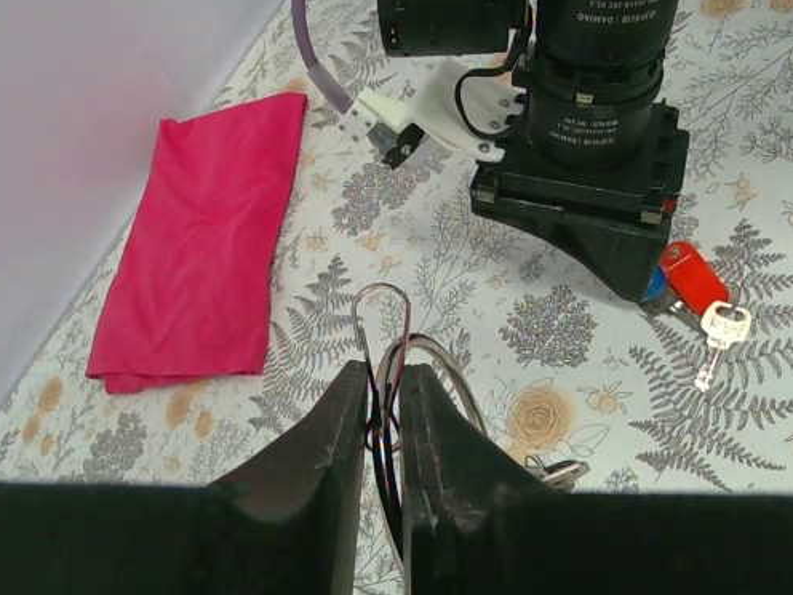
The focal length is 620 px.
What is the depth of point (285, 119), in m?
0.603
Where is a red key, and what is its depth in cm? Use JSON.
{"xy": [688, 272], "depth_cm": 36.3}
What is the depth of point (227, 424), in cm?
51.5
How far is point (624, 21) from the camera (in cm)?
23.4
